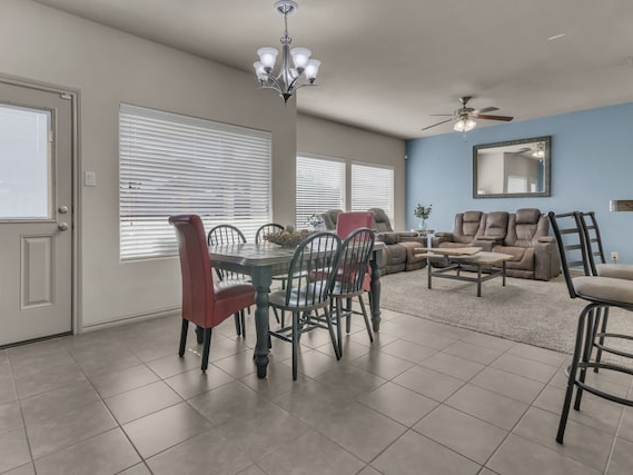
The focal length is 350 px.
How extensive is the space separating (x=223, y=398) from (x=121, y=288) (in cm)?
185

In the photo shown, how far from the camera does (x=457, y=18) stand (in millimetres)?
3019

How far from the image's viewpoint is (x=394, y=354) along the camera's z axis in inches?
101

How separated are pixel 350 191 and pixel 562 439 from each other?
5638mm

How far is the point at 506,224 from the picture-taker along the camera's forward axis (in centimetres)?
626

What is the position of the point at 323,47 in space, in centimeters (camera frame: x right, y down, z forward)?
(6, -189, 349)

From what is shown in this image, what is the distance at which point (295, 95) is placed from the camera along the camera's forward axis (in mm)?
4717

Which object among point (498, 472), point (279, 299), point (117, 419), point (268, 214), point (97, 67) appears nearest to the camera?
point (498, 472)

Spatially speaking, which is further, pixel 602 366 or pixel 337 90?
pixel 337 90

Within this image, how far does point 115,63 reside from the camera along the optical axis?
311 cm

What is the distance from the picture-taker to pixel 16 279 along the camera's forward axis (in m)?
2.66

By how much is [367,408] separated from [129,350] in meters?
1.82

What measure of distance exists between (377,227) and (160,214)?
4.13 m

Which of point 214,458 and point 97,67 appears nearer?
point 214,458

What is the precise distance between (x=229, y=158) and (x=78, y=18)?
1770mm

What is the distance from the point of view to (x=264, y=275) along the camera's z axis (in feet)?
7.09

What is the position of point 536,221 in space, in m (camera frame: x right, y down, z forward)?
(3.67, -0.26, 5.97)

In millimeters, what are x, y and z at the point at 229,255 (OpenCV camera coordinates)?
(-586, 120, 2356)

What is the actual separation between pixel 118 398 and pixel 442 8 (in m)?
3.59

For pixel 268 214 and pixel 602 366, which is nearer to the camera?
pixel 602 366

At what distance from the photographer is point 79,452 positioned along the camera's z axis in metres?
1.49

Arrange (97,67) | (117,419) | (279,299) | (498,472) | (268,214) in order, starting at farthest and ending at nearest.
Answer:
(268,214) → (97,67) → (279,299) → (117,419) → (498,472)

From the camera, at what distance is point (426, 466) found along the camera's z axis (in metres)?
1.43
